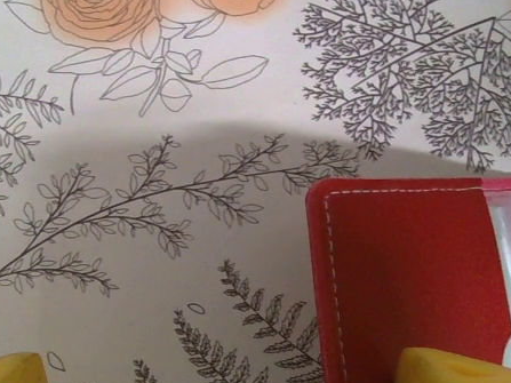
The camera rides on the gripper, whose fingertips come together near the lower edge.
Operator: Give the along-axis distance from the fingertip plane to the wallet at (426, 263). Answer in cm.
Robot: 2.7 cm.
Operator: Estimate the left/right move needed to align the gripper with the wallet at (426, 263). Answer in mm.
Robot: 53 mm right.
